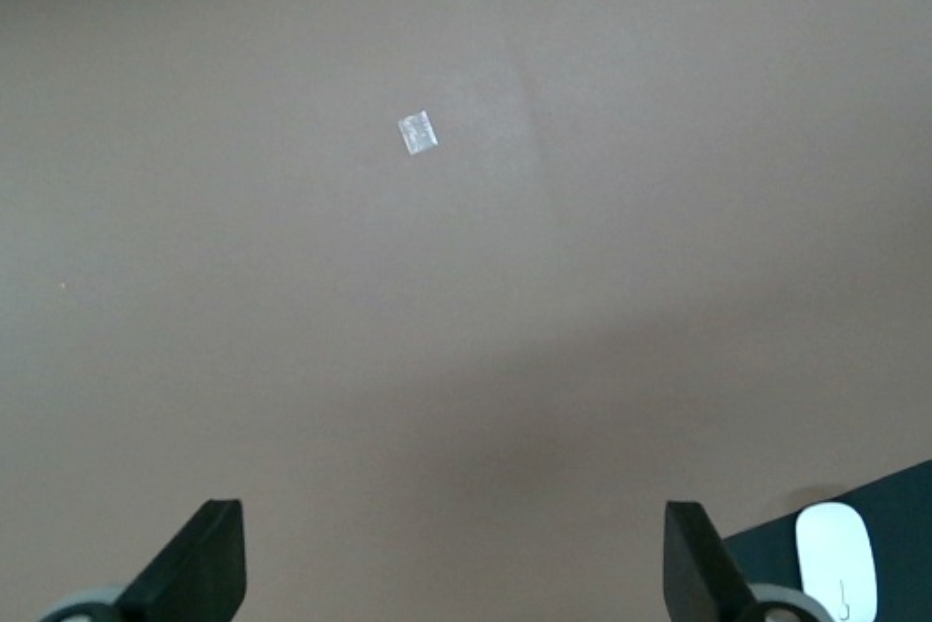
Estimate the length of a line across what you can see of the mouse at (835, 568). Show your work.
True size ~ 6.0 cm
Endpoints: (800, 573), (874, 563)
Size in pixels = sqrt((874 - 800)**2 + (573 - 563)**2) = 75 px
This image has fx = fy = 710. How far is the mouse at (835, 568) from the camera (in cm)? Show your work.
Depth = focal length * true size / size in pixels = 710 * 6.0 / 75 = 56.8 cm
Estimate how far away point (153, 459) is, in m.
0.604
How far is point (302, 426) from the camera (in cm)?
59.8
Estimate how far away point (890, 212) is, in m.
0.573
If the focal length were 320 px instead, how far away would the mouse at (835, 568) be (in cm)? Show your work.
Depth = focal length * true size / size in pixels = 320 * 6.0 / 75 = 25.6 cm
